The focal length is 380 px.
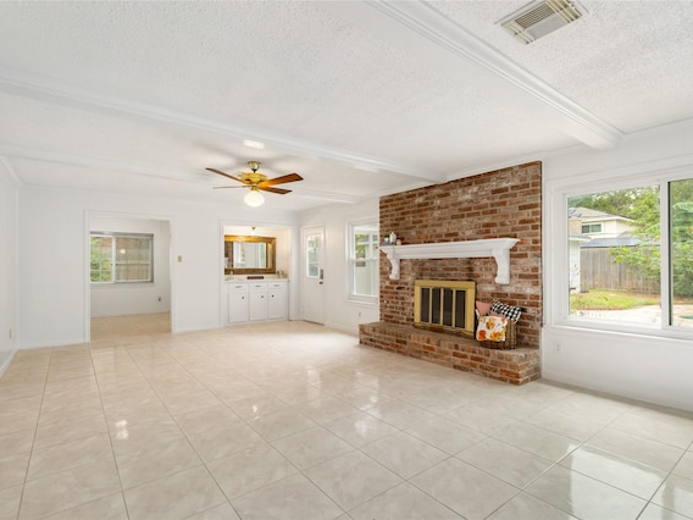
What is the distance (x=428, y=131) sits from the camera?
11.1ft

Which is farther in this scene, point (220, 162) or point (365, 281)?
point (365, 281)

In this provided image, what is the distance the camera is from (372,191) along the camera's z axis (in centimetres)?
602

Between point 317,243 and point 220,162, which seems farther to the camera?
point 317,243

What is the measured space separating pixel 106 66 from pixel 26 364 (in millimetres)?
4164

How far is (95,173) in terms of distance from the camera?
15.7 ft

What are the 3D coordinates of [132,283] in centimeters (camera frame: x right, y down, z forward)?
(-517, 57, 904)

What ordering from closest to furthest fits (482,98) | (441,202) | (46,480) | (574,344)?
(46,480)
(482,98)
(574,344)
(441,202)

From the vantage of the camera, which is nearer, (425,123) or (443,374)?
(425,123)

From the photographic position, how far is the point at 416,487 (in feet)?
6.93

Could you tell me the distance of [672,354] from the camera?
3.33 metres

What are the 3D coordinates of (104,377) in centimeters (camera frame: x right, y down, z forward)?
(-261, 126, 402)

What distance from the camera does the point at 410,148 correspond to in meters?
3.86

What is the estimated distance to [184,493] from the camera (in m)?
2.02

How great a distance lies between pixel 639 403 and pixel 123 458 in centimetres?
409

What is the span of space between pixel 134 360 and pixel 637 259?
222 inches

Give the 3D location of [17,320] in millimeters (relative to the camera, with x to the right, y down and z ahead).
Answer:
(-4653, 853, 5246)

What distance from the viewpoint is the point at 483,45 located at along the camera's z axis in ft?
6.79

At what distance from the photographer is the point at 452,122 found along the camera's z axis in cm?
319

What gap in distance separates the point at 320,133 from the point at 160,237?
7.48 meters

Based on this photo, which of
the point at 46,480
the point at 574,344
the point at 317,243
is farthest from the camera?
the point at 317,243

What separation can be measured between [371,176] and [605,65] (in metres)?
2.94

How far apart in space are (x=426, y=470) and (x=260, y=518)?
99 cm
